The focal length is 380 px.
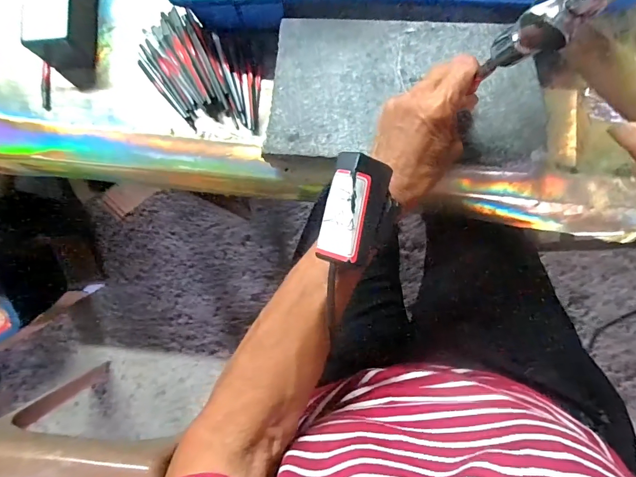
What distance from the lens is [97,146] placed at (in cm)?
41.5

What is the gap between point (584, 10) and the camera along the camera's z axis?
155mm

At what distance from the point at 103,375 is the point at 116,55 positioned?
80.0 cm

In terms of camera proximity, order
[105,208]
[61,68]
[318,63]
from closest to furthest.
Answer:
[318,63] → [61,68] → [105,208]

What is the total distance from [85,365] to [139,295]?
0.707ft

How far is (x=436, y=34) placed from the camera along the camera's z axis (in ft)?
1.11

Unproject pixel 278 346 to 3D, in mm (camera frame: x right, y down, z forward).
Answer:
(-27, 70, 254)

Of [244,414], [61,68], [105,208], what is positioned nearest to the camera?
[244,414]

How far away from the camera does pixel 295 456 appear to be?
0.25 m

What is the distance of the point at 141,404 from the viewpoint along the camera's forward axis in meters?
0.92

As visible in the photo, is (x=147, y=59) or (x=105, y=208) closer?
(x=147, y=59)

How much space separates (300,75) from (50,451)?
1.968 feet

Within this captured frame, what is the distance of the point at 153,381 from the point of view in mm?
933

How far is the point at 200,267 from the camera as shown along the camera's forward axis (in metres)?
0.93

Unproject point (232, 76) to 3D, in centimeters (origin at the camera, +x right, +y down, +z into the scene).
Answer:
(-9.2, -17.3, 38.7)

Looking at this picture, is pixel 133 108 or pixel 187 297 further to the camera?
pixel 187 297

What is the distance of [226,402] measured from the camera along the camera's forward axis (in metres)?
0.25

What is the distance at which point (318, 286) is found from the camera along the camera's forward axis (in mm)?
264

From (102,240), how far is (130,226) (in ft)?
0.24

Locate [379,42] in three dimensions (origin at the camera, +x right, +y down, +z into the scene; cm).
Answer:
(5.6, -18.1, 33.9)

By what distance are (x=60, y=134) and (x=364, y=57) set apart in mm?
344

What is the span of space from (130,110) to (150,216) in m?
0.57

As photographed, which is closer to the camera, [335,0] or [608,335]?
[335,0]
